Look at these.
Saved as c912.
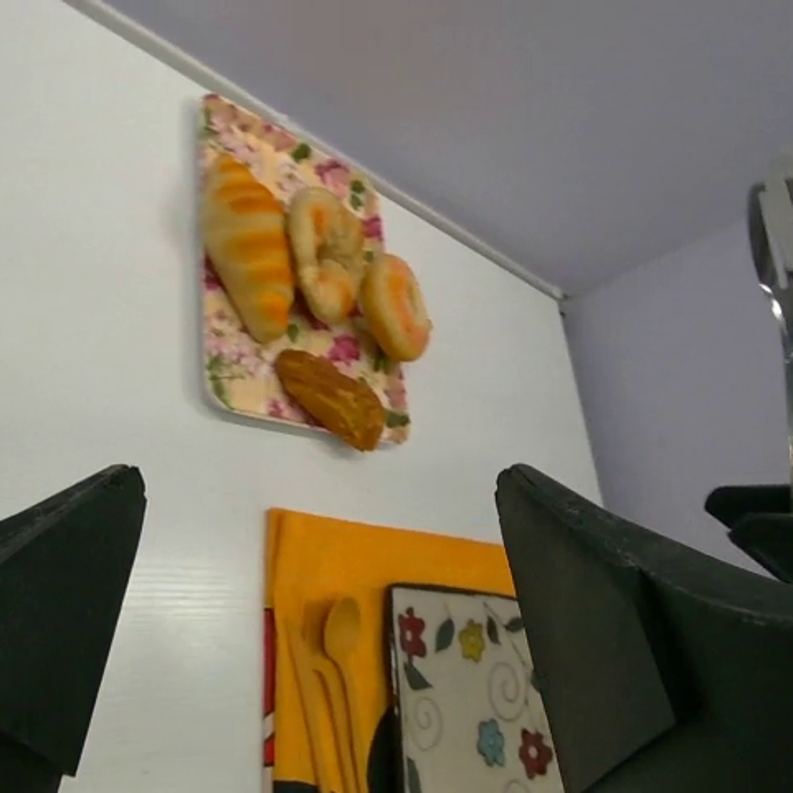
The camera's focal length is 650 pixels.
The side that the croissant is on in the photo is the left.
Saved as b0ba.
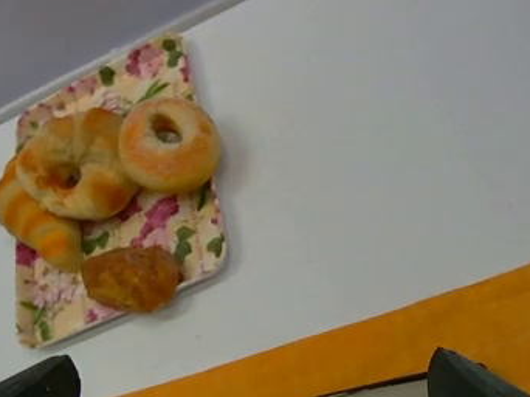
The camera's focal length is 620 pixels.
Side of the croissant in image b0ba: left.
